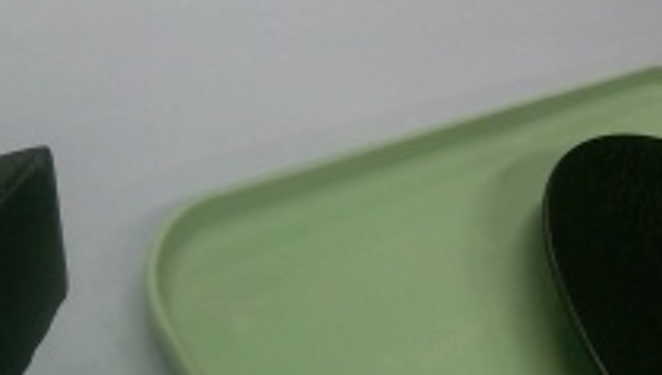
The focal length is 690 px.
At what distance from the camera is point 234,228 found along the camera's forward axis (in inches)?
8.27

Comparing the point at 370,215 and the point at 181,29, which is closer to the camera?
the point at 370,215

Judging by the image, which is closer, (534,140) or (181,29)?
(181,29)

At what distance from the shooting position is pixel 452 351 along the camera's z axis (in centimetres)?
21.2

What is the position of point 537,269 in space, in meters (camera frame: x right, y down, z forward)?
(0.074, 0.029, 0.254)

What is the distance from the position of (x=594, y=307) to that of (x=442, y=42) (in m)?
0.18

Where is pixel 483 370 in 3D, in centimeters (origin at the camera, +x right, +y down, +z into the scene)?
(4.5, 5.4, 21.2)

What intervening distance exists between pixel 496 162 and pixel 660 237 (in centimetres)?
7.0

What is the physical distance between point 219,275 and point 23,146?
7.4 cm

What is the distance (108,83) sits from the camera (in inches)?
9.43

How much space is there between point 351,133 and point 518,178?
0.243 feet

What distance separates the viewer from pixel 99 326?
176mm

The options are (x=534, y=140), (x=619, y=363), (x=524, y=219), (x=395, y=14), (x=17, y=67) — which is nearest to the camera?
(x=619, y=363)

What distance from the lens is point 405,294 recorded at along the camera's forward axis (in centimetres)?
22.0

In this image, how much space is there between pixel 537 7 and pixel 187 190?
31.2 centimetres

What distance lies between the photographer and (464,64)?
0.35 meters

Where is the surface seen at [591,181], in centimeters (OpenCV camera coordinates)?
(10.1, -0.3, 27.1)

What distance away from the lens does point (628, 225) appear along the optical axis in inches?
10.68

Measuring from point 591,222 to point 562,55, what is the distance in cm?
18.0

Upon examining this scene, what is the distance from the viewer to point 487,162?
288 millimetres

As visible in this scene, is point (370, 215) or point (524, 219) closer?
point (370, 215)

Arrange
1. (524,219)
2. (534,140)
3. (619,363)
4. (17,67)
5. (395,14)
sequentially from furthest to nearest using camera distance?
(395,14) → (534,140) → (524,219) → (17,67) → (619,363)

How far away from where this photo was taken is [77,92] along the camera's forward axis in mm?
230
